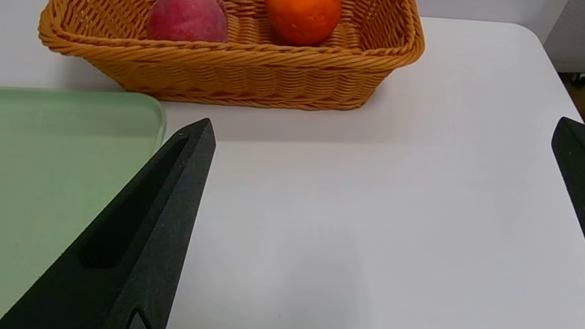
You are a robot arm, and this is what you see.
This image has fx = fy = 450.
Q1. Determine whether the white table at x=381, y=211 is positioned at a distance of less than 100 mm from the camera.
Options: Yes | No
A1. No

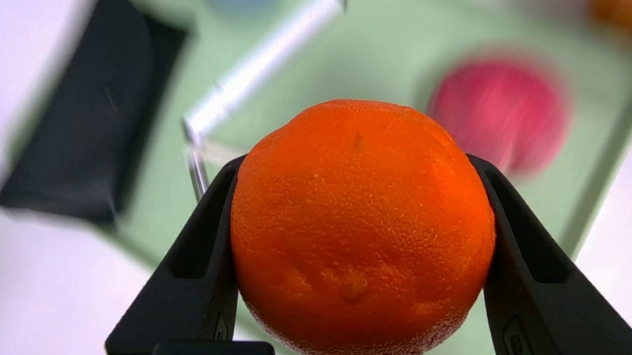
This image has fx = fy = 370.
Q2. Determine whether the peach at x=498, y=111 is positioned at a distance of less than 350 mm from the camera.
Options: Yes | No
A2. Yes

